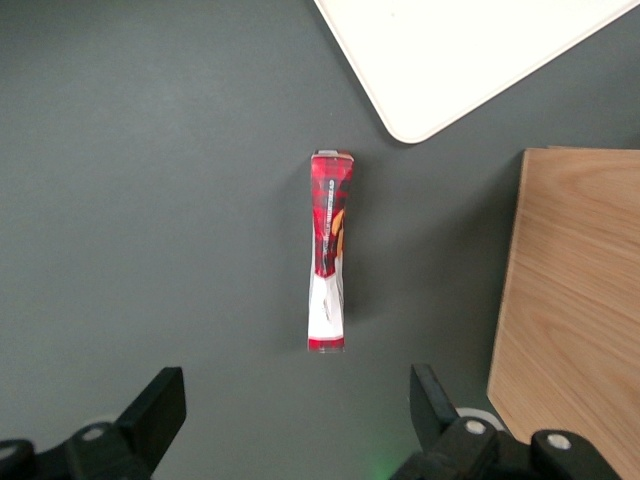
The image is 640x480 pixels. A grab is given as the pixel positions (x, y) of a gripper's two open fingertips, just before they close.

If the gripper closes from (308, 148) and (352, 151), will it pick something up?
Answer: No

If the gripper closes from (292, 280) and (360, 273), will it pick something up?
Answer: Yes

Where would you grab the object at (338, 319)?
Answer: [[302, 253], [350, 254]]

